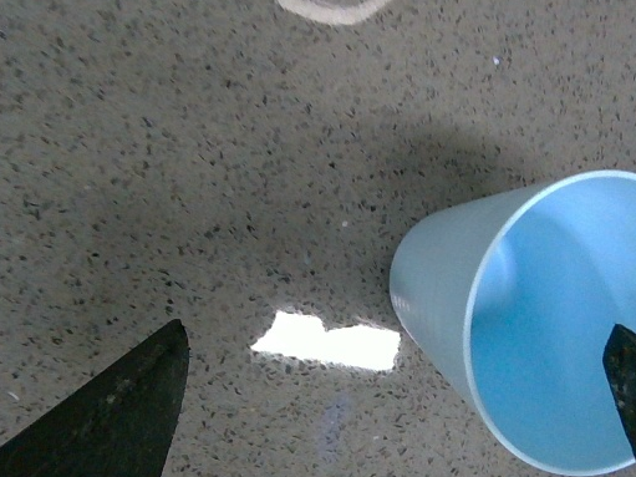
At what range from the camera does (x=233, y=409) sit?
18.1 centimetres

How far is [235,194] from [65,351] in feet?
0.254

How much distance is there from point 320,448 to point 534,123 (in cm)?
15.7

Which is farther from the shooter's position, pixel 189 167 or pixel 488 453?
pixel 488 453

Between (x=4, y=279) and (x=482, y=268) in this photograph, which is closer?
(x=482, y=268)

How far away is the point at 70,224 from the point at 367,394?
123 millimetres

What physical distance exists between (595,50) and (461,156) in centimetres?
7.9

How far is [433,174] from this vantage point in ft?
0.635

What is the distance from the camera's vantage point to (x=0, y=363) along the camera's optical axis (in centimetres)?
16.5

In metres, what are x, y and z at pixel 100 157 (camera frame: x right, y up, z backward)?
(-0.072, 0.027, -0.169)

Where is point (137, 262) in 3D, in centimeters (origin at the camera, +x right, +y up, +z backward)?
(-6.1, -0.8, -17.2)

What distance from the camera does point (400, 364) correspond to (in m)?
0.194

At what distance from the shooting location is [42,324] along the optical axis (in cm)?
16.7

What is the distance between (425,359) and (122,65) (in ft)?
0.503

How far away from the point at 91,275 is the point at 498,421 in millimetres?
135

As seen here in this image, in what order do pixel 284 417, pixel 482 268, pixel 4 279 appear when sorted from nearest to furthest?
pixel 482 268
pixel 4 279
pixel 284 417

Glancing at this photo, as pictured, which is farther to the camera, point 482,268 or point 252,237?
point 252,237

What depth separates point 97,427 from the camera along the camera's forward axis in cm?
7.0

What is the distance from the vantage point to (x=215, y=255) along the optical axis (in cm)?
17.7

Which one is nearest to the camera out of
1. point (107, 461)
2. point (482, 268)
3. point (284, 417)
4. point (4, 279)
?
point (107, 461)

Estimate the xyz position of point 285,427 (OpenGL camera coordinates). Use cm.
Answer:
(-1.2, -7.1, -18.5)

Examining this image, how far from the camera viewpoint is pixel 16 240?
6.48 inches

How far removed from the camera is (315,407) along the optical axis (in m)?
0.187
